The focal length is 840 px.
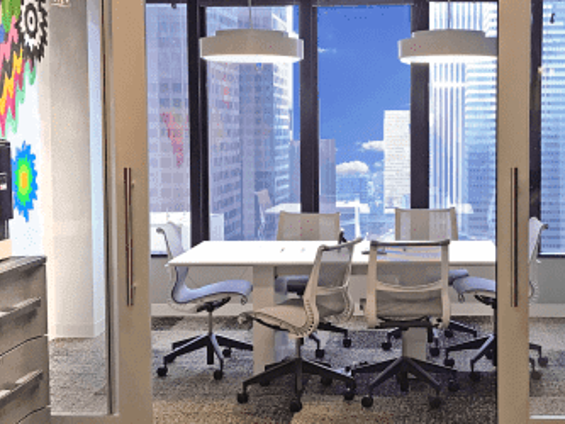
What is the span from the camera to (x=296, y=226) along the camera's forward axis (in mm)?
6170

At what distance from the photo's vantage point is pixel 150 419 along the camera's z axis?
13.4ft

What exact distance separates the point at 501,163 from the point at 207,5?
388 centimetres

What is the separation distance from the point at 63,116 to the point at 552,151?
7.67ft

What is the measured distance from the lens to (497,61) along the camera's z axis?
3656 mm

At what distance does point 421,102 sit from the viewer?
676cm

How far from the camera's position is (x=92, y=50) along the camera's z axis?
404 centimetres

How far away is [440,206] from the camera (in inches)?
262

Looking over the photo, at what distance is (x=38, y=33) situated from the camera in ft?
14.1

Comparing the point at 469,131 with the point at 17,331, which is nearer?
the point at 17,331

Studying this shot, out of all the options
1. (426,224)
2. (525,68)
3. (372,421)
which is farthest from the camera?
(426,224)

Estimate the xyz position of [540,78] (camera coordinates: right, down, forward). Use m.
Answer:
(1.15, -0.60, 3.66)

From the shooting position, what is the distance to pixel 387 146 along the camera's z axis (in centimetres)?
689

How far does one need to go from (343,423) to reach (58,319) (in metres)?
1.48

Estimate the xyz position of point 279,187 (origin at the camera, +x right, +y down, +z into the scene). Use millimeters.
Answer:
(-21, -203, 7010)

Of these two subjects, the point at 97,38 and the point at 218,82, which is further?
the point at 218,82

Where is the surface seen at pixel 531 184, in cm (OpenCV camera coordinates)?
(112, -13, 368)

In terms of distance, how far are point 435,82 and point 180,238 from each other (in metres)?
2.45

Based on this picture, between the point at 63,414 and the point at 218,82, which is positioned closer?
the point at 63,414

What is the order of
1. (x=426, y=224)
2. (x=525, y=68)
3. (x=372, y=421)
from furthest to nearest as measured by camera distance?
(x=426, y=224) > (x=372, y=421) > (x=525, y=68)

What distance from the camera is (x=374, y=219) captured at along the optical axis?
6987 mm

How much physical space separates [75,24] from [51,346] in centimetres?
151

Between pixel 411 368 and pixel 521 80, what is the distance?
1.84 metres
